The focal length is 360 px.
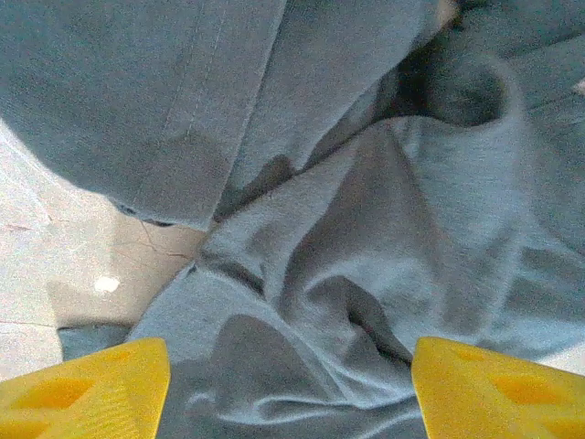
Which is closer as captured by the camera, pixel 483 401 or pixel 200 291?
pixel 483 401

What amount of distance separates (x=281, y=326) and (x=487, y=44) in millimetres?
150

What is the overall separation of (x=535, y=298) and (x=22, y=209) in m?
0.23

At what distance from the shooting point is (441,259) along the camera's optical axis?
13.0 centimetres

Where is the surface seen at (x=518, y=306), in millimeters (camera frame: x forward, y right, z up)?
(152, 99, -37)

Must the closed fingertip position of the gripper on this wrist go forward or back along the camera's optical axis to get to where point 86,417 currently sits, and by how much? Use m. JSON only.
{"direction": "back", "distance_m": 0.034}

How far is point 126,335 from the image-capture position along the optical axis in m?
0.17

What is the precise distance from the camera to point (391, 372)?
0.15 meters

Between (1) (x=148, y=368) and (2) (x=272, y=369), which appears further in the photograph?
(2) (x=272, y=369)

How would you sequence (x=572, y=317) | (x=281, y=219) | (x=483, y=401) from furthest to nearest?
(x=572, y=317) → (x=281, y=219) → (x=483, y=401)

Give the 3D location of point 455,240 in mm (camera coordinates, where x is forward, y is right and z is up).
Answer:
(131, 62, -7)

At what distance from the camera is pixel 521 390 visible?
7.1cm

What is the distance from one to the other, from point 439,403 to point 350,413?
119 millimetres

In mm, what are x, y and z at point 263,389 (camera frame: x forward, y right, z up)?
(175, -12, -82)

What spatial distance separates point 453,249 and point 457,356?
0.06m

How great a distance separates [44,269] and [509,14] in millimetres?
232

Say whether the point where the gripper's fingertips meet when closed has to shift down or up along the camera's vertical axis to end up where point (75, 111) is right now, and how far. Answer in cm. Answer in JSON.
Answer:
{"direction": "up", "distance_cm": 6.6}

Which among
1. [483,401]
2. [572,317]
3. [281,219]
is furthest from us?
[572,317]

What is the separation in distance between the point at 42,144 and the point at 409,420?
0.679ft

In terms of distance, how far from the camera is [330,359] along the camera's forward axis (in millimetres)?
138

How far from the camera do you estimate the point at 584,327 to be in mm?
154

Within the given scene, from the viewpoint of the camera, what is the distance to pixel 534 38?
14.6 cm

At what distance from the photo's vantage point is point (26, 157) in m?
0.15

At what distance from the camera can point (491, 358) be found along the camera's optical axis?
2.96 inches

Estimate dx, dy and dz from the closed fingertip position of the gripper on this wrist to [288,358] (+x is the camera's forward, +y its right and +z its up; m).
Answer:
(0.084, 0.000, -0.033)

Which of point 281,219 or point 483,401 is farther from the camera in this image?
point 281,219

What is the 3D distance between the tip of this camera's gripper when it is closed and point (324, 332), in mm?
44
